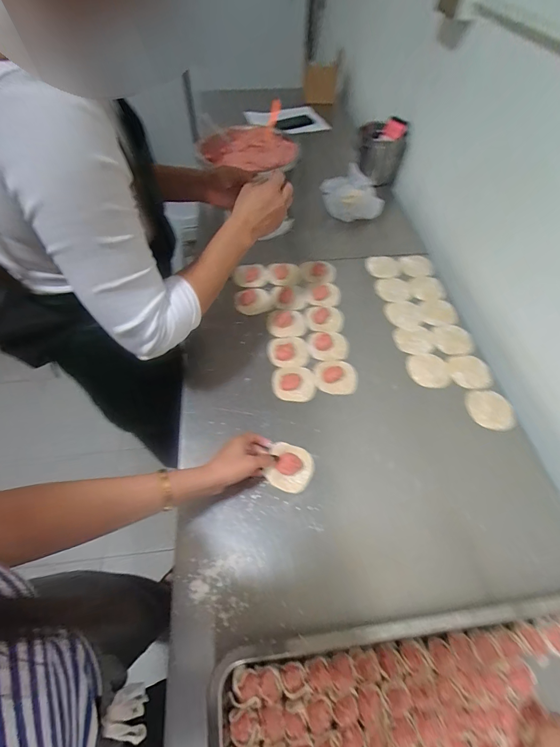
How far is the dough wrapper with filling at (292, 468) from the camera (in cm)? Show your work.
Edges: (288, 443), (288, 493)
Actual size ≈ 8.2 cm
Size in pixels = 493 - 443 = 50 px
Focal length ≈ 330 px
Depth = focal length * actual size / size in pixels = 330 * 8.2 / 50 = 54.1 cm
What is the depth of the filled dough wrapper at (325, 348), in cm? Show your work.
Edges: (308, 346), (348, 346)
Actual size ≈ 8.4 cm
Size in pixels = 348 - 308 = 40 px
Depth = focal length * actual size / size in pixels = 330 * 8.4 / 40 = 69.3 cm
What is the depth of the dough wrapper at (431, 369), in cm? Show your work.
Edges: (407, 370), (448, 370)
Actual size ≈ 8.3 cm
Size in pixels = 448 - 407 = 41 px
Depth = focal length * actual size / size in pixels = 330 * 8.3 / 41 = 66.8 cm
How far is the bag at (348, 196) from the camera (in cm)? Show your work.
Edges: (348, 165), (380, 214)
Actual size ≈ 16.4 cm
Size in pixels = sqrt((380 - 348)^2 + (214 - 165)^2) = 59 px
Depth = focal length * actual size / size in pixels = 330 * 16.4 / 59 = 91.7 cm
